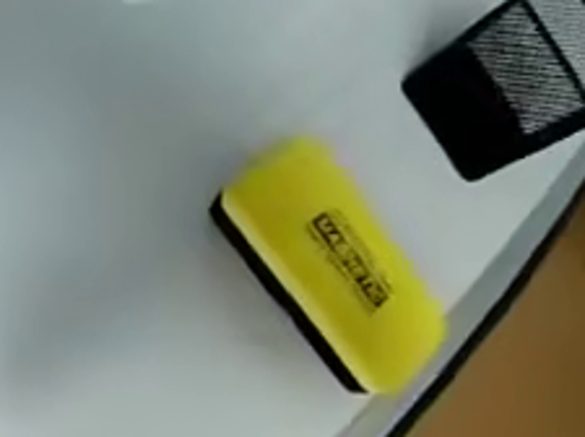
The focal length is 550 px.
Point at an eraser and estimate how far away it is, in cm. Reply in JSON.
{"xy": [331, 261], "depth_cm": 21.9}
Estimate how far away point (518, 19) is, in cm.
19.9
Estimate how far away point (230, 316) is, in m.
0.227
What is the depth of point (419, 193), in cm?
27.6
